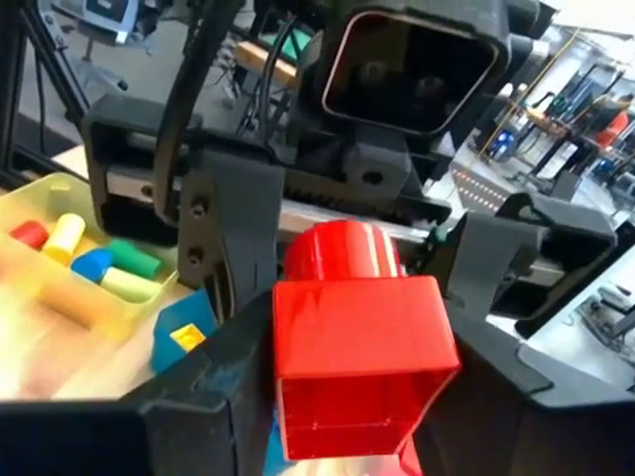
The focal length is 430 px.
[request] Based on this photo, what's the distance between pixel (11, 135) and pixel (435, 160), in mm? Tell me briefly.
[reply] Taking depth into account, pixel (11, 135) and pixel (435, 160) are 528 millimeters apart.
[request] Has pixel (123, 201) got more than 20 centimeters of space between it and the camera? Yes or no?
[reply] no
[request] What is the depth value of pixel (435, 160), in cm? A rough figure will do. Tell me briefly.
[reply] Along the camera's viewing axis, pixel (435, 160) is 16 centimeters out.
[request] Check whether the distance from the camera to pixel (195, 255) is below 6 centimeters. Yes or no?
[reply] no
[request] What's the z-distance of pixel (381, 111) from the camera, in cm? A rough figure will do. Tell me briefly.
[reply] From the lens, pixel (381, 111) is about 14 centimeters away.
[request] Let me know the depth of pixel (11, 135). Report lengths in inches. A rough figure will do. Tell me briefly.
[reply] Pixel (11, 135) sits 19 inches from the camera.
